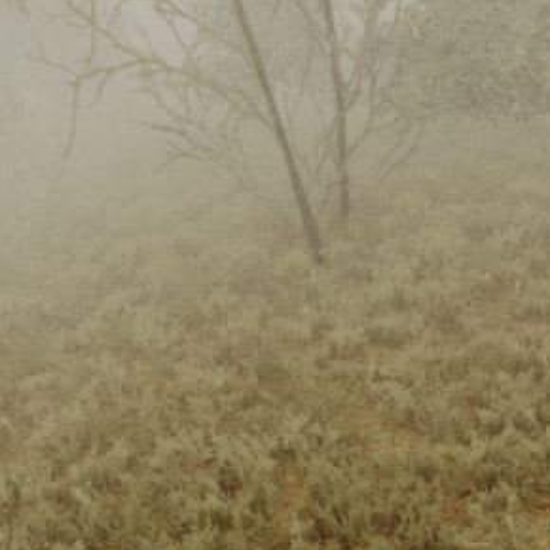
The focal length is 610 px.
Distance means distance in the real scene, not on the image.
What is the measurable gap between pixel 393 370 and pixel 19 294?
198 inches

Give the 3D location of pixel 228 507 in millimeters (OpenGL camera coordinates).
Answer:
(-378, -1772, -4636)

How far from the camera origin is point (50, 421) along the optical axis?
17.2 feet

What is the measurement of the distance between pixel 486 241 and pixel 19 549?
6267 millimetres

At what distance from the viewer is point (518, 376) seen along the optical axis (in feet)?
17.9

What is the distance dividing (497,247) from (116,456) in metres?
5.12

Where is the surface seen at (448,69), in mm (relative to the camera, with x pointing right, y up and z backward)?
(2847, 3461, -10531)

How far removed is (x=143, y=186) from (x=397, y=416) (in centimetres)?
837

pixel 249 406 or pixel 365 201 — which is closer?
pixel 249 406

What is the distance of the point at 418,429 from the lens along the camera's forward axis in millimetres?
5525

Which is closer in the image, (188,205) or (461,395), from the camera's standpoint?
(461,395)

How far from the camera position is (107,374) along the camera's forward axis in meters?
5.97

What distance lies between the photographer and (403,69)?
299 inches

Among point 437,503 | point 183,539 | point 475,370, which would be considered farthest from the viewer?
point 475,370

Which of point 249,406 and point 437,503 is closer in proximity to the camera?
point 437,503

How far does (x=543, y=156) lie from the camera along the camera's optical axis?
10716 mm

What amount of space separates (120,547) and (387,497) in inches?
75.7

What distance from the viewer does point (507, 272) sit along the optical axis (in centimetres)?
730

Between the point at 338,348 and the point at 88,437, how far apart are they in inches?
106

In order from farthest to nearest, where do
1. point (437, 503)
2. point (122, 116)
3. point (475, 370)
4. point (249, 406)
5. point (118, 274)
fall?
point (122, 116) → point (118, 274) → point (475, 370) → point (249, 406) → point (437, 503)

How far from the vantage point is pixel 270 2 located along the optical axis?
42.9ft

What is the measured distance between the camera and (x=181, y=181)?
40.5ft

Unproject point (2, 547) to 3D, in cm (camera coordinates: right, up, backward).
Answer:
(-203, -202, -433)
